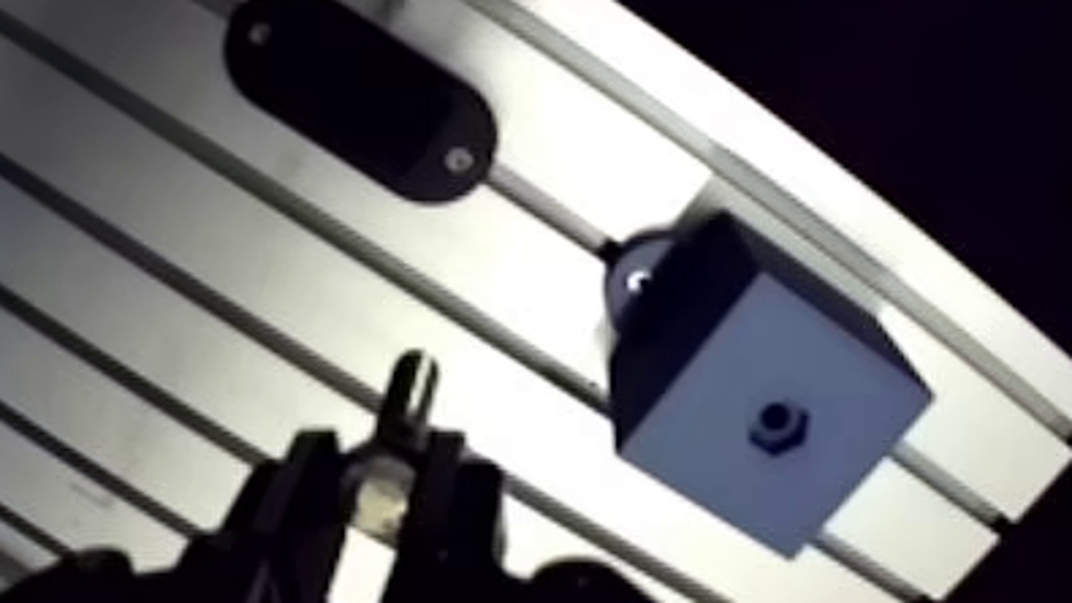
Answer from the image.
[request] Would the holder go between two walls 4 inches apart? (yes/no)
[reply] yes
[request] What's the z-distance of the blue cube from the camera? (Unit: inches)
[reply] about 12.4 inches
